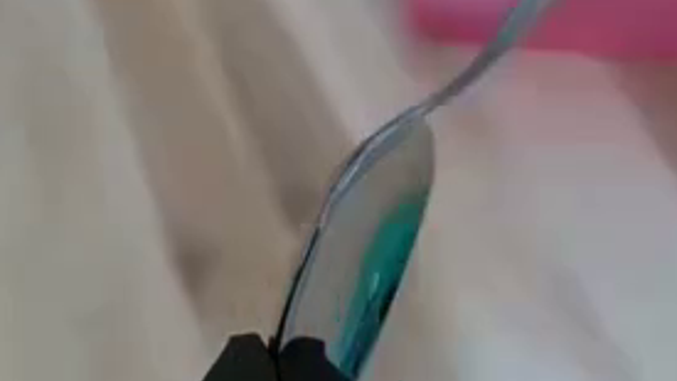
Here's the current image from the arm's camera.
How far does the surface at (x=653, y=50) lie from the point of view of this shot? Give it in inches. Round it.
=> 13
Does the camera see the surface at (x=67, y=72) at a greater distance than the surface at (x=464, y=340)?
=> yep
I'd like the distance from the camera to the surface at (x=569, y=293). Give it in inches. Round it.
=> 11
